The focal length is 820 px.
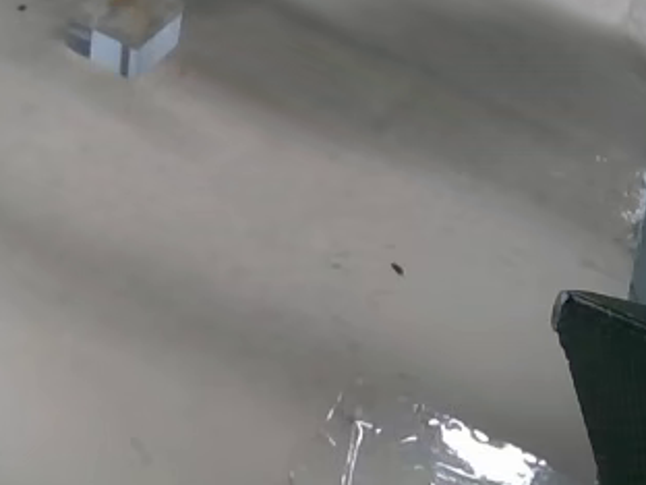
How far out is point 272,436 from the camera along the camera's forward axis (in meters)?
0.201

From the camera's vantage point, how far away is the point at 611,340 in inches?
3.77

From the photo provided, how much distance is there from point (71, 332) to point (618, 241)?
18.2 cm

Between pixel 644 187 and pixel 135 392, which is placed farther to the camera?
pixel 644 187

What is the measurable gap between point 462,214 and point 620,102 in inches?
4.28

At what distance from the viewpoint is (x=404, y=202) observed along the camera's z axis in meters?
0.268

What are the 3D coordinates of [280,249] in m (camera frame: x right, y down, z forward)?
(-0.013, 0.002, 0.240)

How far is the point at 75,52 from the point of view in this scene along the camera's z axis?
10.67 inches

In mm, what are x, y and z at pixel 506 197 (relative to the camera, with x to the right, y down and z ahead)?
(60, -15, 284)

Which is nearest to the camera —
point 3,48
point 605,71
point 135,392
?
point 135,392

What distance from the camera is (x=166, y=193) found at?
242mm

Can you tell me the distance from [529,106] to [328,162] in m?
0.094

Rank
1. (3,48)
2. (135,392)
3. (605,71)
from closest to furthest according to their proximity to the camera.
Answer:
(135,392), (3,48), (605,71)

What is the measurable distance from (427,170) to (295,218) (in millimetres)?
55

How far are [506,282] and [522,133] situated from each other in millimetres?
75

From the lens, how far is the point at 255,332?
21.9 centimetres

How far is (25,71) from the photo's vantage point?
259mm

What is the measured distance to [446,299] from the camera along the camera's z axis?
0.246m

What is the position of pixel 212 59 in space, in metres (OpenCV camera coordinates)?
(-0.039, -0.064, 0.288)

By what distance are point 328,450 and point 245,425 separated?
0.021 meters

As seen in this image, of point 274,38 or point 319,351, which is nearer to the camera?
point 319,351

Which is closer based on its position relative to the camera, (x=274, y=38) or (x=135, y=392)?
(x=135, y=392)

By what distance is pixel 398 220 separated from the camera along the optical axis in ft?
0.860
